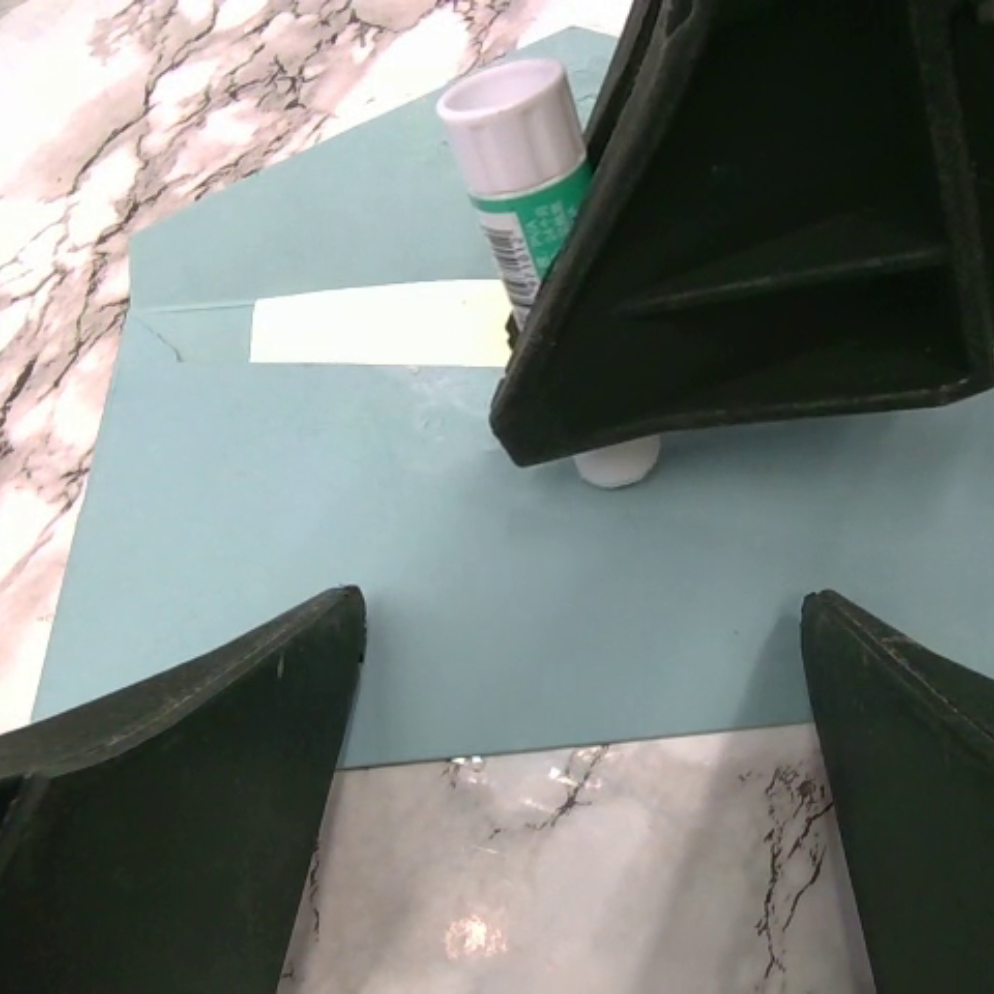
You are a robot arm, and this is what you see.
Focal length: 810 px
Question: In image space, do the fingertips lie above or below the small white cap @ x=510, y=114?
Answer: below

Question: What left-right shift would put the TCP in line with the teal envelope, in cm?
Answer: left: 0.6

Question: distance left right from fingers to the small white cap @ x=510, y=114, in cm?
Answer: left: 0.8

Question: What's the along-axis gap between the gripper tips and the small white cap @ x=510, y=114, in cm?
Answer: 3.2

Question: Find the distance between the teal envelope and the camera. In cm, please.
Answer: 15.5

